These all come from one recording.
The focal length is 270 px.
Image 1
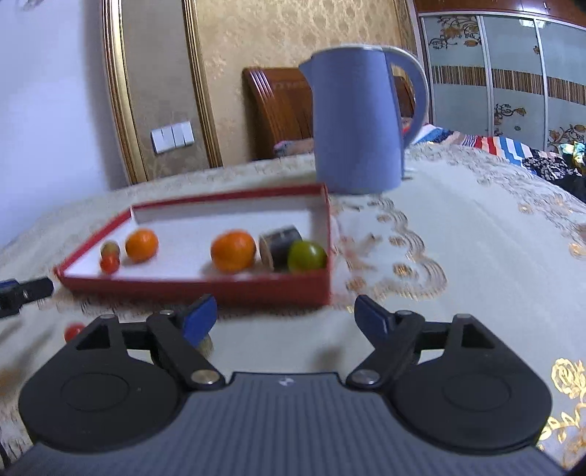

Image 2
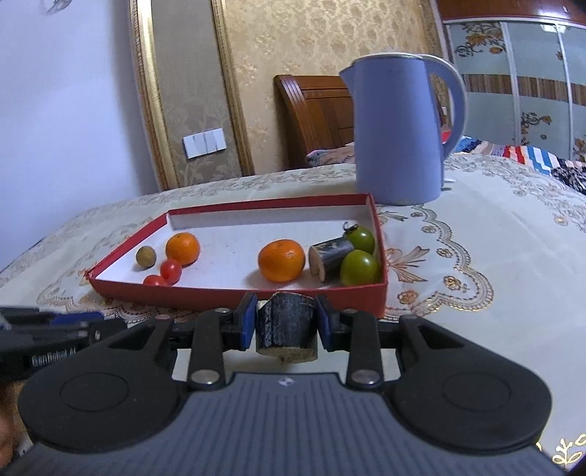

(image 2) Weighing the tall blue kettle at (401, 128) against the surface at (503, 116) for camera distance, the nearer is the tall blue kettle at (401, 128).
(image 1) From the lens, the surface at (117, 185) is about 95.4 centimeters away.
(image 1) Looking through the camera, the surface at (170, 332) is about 7.7 centimeters away.
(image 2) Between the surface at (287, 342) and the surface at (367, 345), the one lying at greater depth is the surface at (287, 342).
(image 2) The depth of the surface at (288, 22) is 112.8 centimeters.
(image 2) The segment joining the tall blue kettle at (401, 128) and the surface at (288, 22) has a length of 124.3 centimeters.
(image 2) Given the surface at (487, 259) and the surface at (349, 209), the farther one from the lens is the surface at (349, 209).
